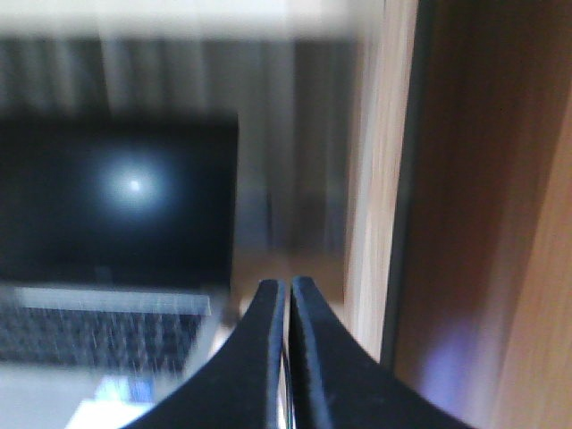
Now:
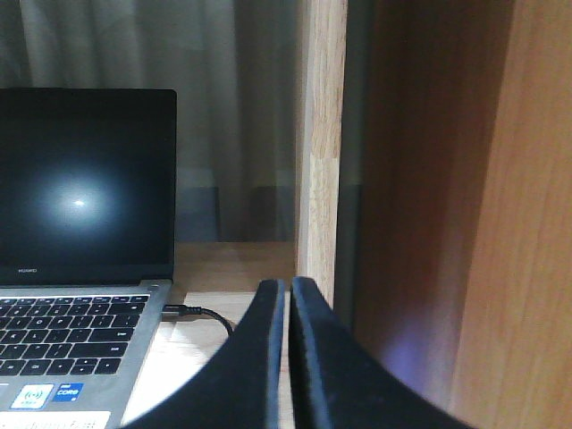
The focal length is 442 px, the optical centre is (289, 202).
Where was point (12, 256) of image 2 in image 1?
[89, 258]
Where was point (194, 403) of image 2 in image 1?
on the gripper
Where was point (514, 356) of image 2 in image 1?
[556, 385]
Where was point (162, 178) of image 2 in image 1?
[222, 191]
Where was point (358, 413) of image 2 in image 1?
on the gripper
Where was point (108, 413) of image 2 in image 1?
hidden
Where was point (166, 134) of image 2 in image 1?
[227, 150]
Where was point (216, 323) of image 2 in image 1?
hidden
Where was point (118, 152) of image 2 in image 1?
[183, 166]
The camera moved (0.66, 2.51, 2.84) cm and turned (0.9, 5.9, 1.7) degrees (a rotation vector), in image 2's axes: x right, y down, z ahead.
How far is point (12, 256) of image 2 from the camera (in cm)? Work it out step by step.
Same point in image 1: (89, 258)
Lens distortion: small
Without the rotation = (89, 258) rotated by (-0.9, -5.9, -1.7) degrees = (33, 275)
Disparity in x = 33 - 12 = 21 px
Pixels from centre = 33 - 289 = -256 px
Depth = (focal length · move right - pixels from centre · move ahead) / disparity = (442 · 0.66 - (-256) · 2.84) / 21 = (291.72 - (-727.04)) / 21 = 1018.76 / 21 = 48.5 cm
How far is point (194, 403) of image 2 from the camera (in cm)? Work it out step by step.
Same point in image 1: it moves with the camera, so can't triangulate
Depth ≈ 6.3 cm
